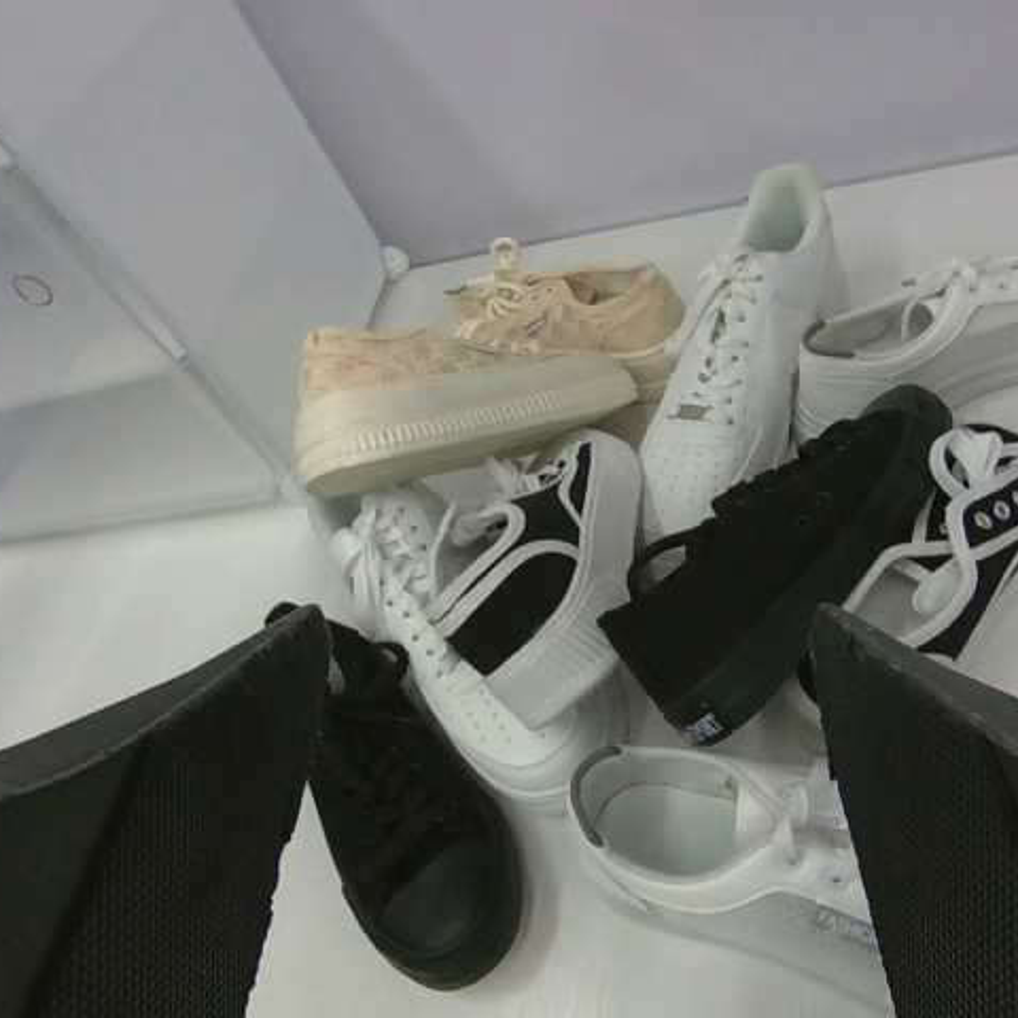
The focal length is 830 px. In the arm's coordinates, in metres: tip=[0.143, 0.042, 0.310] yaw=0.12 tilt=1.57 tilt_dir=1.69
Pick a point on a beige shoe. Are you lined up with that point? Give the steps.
Beige shoe: at (397, 404)
Where the gripper would land if lowered vertically: (788, 948)
Error right in the image ~ -0.148 m
Error up in the image ~ 0.254 m
Image right, in the arm's axes = (cos(yaw), sin(yaw)) = (cos(0.12), sin(0.12)) = (0.993, 0.120)
Image up, in the arm's axes = (-sin(yaw), cos(yaw)) = (-0.120, 0.993)
Move = error right * image right + error up * image up = -0.148 * (0.993, 0.120) + 0.254 * (-0.120, 0.993) = (-0.177, 0.234) m
Target = tip + move = (0.143, 0.042) + (-0.177, 0.234) = (-0.034, 0.276) m
Distance to move = sqrt((-0.177)**2 + 0.234**2) = 0.293 m
Lined up (within 0.02 m)? 0.293 >= 0.02, so no
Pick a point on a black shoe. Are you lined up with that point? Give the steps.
Black shoe: at (713, 637)
Where the gripper would land if lowered vertically: (788, 948)
Error right in the image ~ -0.003 m
Error up in the image ~ 0.107 m
Image right, in the arm's axes = (cos(yaw), sin(yaw)) = (cos(0.12), sin(0.12)) = (0.993, 0.120)
Image up, in the arm's axes = (-sin(yaw), cos(yaw)) = (-0.120, 0.993)
Move = error right * image right + error up * image up = -0.003 * (0.993, 0.120) + 0.107 * (-0.120, 0.993) = (-0.016, 0.106) m
Target = tip + move = (0.143, 0.042) + (-0.016, 0.106) = (0.127, 0.148) m
Distance to move = sqrt((-0.016)**2 + 0.106**2) = 0.107 m
Lined up (within 0.02 m)? 0.107 >= 0.02, so no
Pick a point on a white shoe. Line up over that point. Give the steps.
White shoe: at (968, 329)
Where the gripper would land if lowered vertically: (788, 948)
Error right in the image ~ 0.160 m
Error up in the image ~ 0.306 m
Image right, in the arm's axes = (cos(yaw), sin(yaw)) = (cos(0.12), sin(0.12)) = (0.993, 0.120)
Image up, in the arm's axes = (-sin(yaw), cos(yaw)) = (-0.120, 0.993)
Move = error right * image right + error up * image up = 0.160 * (0.993, 0.120) + 0.306 * (-0.120, 0.993) = (0.122, 0.323) m
Target = tip + move = (0.143, 0.042) + (0.122, 0.323) = (0.265, 0.365) m
Distance to move = sqrt(0.122**2 + 0.323**2) = 0.345 m
Lined up before moving (within 0.02 m)? 0.345 >= 0.02, so no
